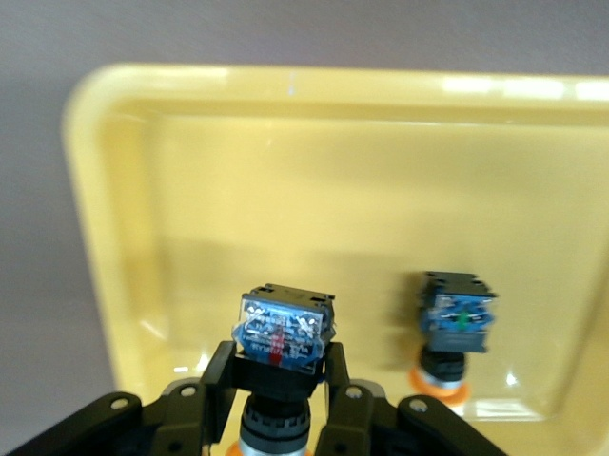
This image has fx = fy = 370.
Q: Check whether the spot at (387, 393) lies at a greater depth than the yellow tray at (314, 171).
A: Yes
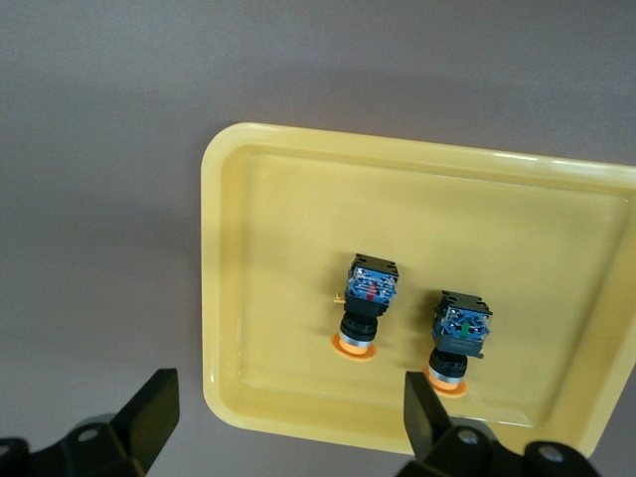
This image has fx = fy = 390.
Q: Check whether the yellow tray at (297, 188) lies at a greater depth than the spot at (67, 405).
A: No
